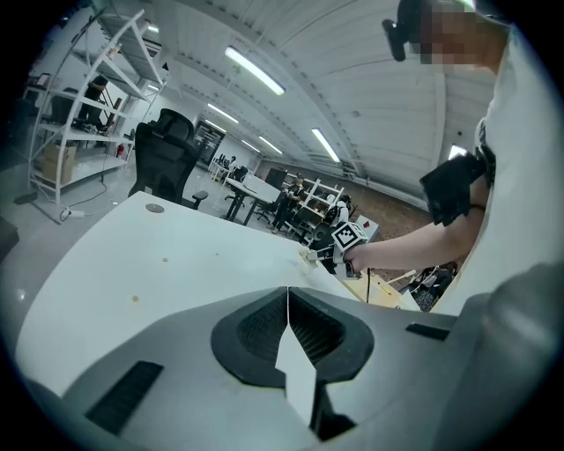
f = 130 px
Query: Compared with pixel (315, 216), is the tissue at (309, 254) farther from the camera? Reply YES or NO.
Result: NO.
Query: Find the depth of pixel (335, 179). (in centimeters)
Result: 446.1
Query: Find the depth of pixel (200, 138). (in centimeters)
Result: 465.7
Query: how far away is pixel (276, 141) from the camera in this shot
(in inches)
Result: 190.1
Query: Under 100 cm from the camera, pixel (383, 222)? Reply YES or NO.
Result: NO.
